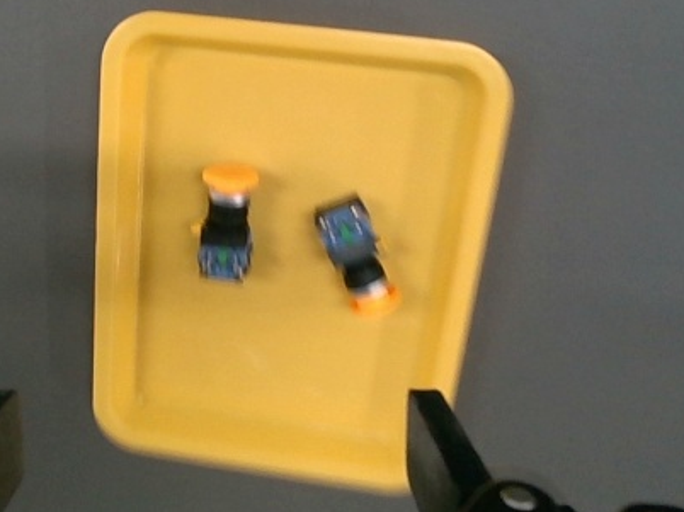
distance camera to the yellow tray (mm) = 516
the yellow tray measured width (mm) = 266
